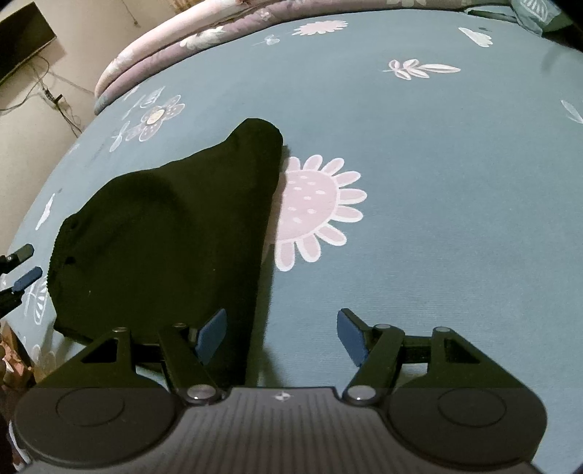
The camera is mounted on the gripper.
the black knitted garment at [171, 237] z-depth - 215 mm
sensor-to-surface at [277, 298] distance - 201 mm
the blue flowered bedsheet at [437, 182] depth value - 201 mm
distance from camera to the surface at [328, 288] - 192 mm
